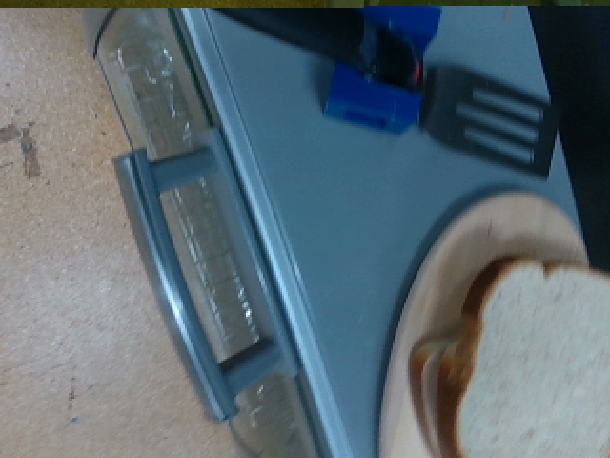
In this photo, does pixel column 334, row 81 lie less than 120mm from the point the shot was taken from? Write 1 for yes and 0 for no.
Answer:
0
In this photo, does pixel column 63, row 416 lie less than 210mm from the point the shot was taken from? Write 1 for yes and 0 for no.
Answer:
0
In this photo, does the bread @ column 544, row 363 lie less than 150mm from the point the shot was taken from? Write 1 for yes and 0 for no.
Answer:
0
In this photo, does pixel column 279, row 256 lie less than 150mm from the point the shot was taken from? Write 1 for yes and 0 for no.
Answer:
0
